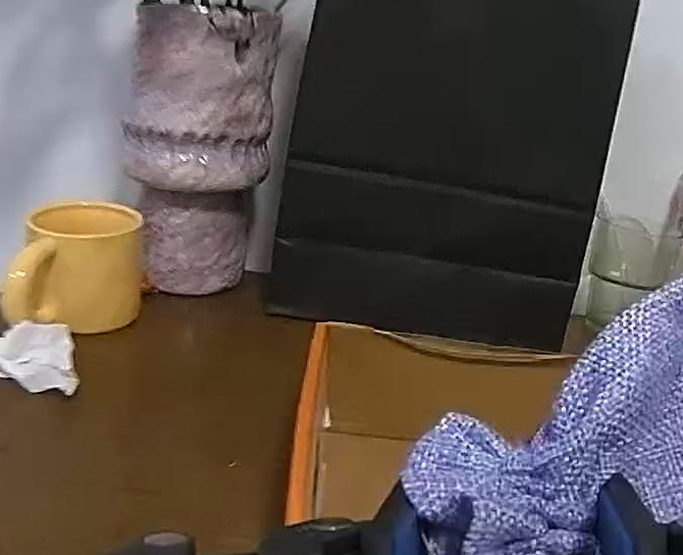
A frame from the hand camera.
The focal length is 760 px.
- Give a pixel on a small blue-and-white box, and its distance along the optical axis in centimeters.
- not in view
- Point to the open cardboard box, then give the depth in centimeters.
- x=358, y=397, 46 cm
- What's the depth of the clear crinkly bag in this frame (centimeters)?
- not found
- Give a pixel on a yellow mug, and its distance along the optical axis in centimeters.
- x=77, y=266, 54 cm
